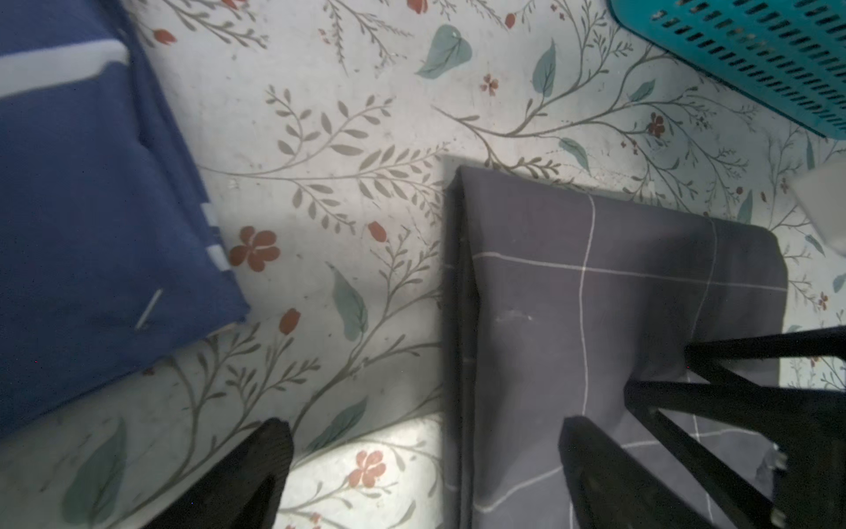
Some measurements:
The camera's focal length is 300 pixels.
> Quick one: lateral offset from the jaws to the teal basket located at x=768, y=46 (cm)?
right: 20.5
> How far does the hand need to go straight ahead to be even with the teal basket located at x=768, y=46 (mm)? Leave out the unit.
147
